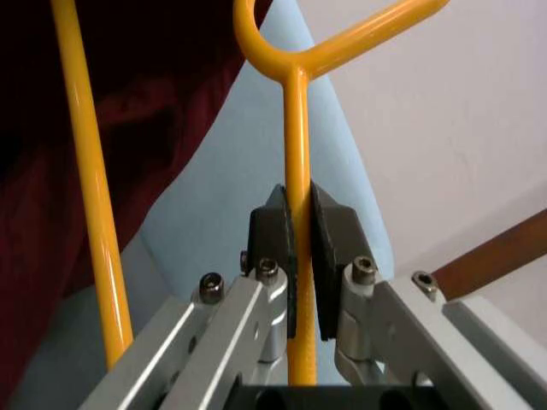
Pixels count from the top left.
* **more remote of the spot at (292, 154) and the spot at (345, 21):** the spot at (345, 21)
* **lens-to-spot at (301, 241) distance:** 12.4cm
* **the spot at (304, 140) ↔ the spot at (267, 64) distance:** 3.4cm
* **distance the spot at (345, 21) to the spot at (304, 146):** 52.6cm
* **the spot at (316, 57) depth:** 13.5cm
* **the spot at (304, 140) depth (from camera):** 13.2cm
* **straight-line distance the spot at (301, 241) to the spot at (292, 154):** 3.1cm
